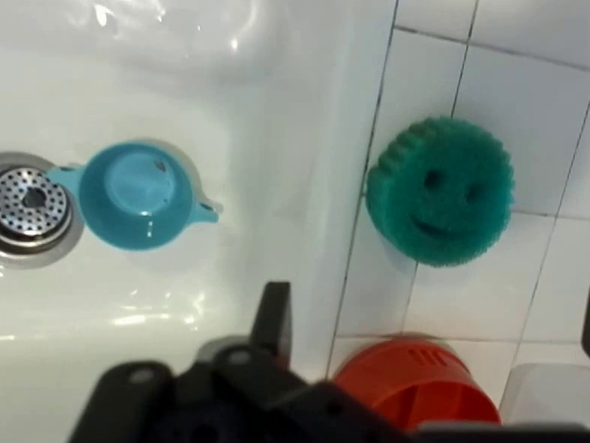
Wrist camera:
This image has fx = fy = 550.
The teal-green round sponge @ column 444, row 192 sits 0.349 m from the camera.
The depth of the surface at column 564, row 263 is 0.430 m.
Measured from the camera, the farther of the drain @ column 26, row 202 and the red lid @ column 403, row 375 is the drain.
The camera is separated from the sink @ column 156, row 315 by 0.588 m.
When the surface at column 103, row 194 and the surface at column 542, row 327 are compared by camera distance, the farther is the surface at column 103, row 194.
